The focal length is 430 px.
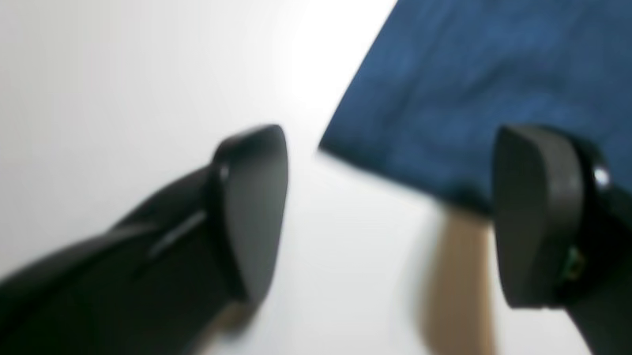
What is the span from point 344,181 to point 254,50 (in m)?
0.05

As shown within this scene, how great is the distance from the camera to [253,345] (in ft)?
0.41

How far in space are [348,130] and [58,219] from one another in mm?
84

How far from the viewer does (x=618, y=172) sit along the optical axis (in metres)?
0.14

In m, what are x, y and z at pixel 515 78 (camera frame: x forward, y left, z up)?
(0.146, -0.072, 0.036)

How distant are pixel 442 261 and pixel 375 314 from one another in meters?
0.03

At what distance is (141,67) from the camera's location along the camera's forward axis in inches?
5.46

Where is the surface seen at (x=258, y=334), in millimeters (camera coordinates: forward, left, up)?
(125, 15, -44)

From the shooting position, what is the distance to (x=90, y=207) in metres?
0.13

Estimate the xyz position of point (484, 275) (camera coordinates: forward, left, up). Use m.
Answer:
(0.129, -0.053, -0.031)

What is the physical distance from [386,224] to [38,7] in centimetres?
12.1

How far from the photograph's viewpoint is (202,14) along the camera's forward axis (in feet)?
0.47

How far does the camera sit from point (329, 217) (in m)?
0.13

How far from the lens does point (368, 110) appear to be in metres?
0.14

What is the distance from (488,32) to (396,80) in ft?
0.14

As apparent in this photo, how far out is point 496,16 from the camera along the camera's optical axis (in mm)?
148

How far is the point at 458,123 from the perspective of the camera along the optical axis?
13.9cm

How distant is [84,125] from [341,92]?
0.243ft
